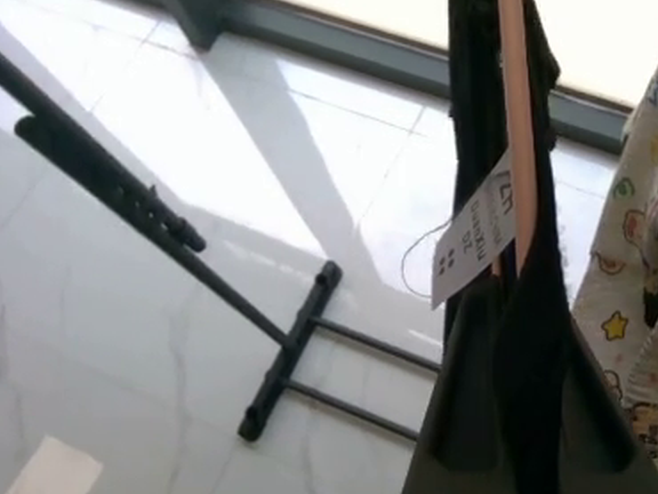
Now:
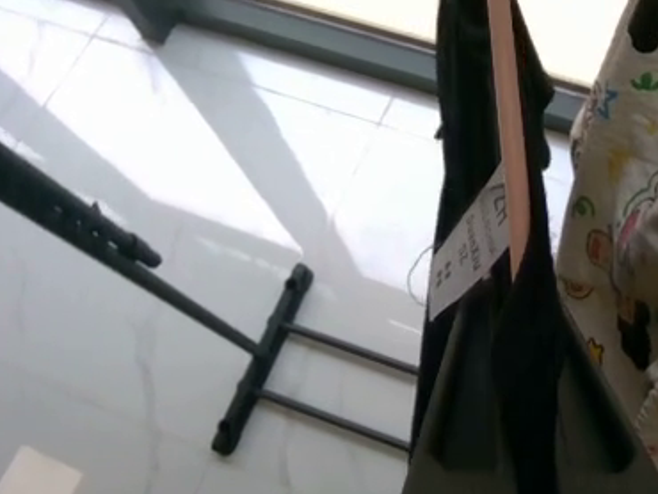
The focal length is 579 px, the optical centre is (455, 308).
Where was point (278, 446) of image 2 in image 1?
[301, 435]
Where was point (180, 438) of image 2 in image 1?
[208, 423]
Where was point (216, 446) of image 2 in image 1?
[242, 433]
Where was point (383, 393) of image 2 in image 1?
[403, 388]
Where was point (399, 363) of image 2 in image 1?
[421, 359]
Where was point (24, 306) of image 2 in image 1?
[66, 293]
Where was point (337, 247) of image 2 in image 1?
[360, 252]
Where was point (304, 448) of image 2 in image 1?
[327, 438]
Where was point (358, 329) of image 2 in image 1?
[382, 325]
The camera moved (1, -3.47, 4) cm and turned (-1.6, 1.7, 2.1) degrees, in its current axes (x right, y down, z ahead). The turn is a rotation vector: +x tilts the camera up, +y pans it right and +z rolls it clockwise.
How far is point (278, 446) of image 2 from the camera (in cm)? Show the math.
In image 1: (301, 435)
Lens distortion: small
Corrected for the turn = (301, 435) rotated by (1.6, -1.7, -2.1) degrees = (288, 425)
Parallax in y = 425 - 446 = -21 px
Pixels from centre = 425 - 308 = 117 px
Depth = (focal length · move down - pixels from centre · move ahead) / parallax = (579 · (-3.47) - 117 · 4) / (-21) = (-2009.13 - 468) / (-21) = -2477.13 / (-21) = 118.0 cm
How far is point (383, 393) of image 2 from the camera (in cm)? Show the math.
In image 1: (403, 388)
Lens distortion: small
Corrected for the turn = (403, 388) rotated by (1.6, -1.7, -2.1) degrees = (389, 374)
Parallax in y = 374 - 393 = -19 px
Pixels from centre = 374 - 308 = 66 px
Depth = (focal length · move down - pixels from centre · move ahead) / parallax = (579 · (-3.47) - 66 · 4) / (-19) = (-2009.13 - 264) / (-19) = -2273.13 / (-19) = 119.6 cm
